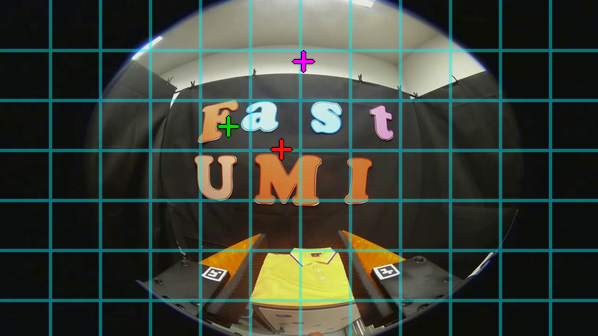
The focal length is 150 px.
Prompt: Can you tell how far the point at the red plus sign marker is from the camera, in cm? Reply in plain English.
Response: Its depth is about 84.9 cm.

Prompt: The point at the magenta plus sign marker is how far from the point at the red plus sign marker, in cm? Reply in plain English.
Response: Straight line: 95.5 cm.

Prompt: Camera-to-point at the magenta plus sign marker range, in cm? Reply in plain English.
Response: It's 96.3 cm away.

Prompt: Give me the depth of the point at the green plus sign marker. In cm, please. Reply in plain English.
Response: 85.4 cm or so.

